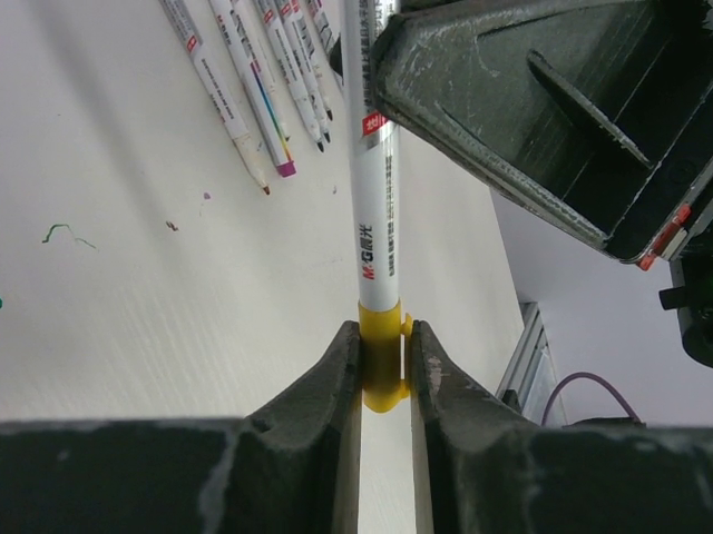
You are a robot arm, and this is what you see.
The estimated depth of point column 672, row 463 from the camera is 1.2 inches.
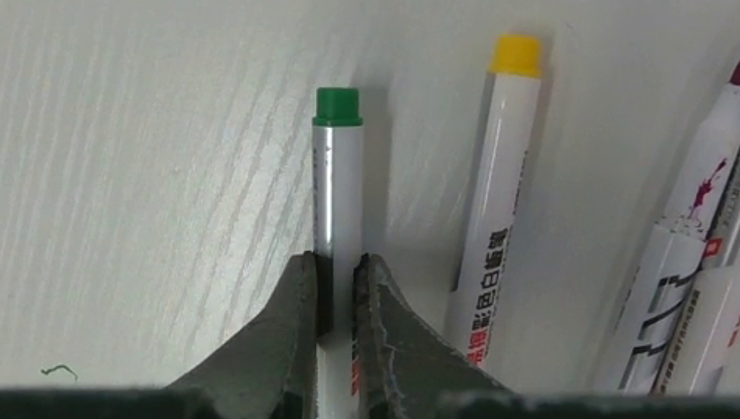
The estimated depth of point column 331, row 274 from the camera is 5.0 inches.
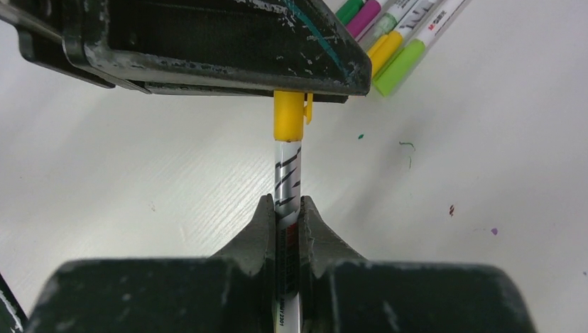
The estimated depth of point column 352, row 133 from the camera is 8.2 inches.
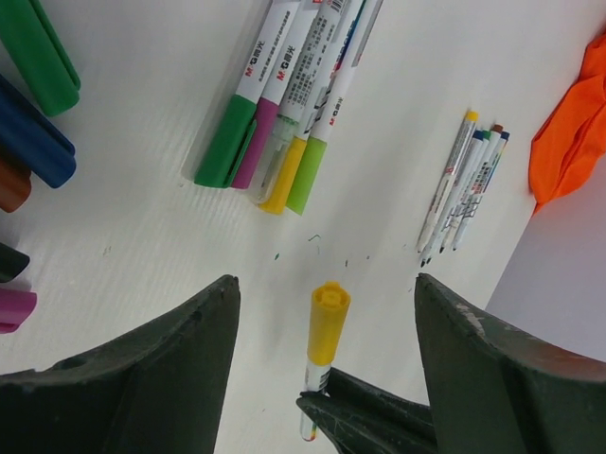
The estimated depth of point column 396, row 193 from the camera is 12.1 inches.
